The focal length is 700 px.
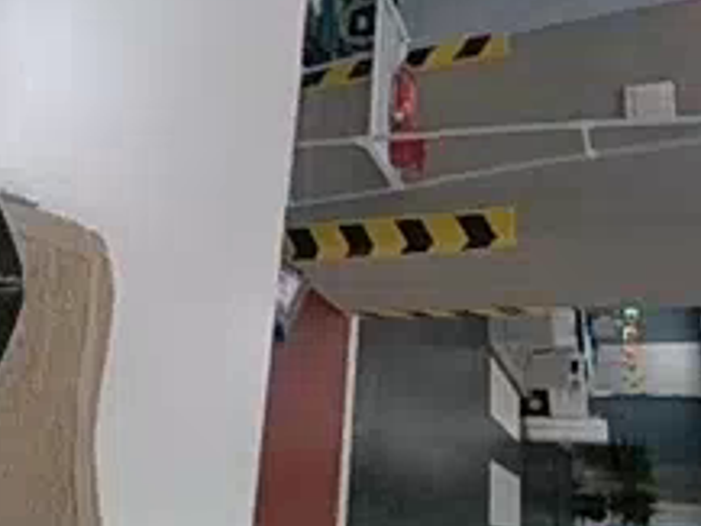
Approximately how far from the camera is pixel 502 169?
204.8 cm

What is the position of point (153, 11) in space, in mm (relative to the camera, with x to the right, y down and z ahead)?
(-123, -156, 425)

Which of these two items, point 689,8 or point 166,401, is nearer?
point 166,401

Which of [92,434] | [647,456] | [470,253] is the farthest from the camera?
[647,456]

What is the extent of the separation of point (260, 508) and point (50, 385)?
2.162 metres

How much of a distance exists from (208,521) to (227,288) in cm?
15.6

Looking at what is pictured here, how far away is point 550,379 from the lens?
26.704 ft

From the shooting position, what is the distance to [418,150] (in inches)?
83.42

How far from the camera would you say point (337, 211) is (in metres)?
2.304

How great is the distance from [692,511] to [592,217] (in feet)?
40.073

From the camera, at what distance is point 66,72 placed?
34.6cm

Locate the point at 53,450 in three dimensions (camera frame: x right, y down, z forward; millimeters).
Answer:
(-124, 78, 276)

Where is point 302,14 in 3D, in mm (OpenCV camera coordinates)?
(-46, -227, 644)

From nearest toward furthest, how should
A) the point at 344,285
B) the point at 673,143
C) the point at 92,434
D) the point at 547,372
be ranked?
the point at 92,434 → the point at 673,143 → the point at 344,285 → the point at 547,372

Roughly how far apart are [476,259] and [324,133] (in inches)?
26.27

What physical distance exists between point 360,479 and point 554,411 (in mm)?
6054

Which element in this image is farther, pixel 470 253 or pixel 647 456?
pixel 647 456

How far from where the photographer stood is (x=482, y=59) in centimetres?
234.6

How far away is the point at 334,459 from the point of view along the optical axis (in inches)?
114.75

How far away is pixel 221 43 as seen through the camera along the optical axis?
19.84 inches

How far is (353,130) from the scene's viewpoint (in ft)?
7.866

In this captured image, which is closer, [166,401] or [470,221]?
[166,401]

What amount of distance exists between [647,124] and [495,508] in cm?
511.5
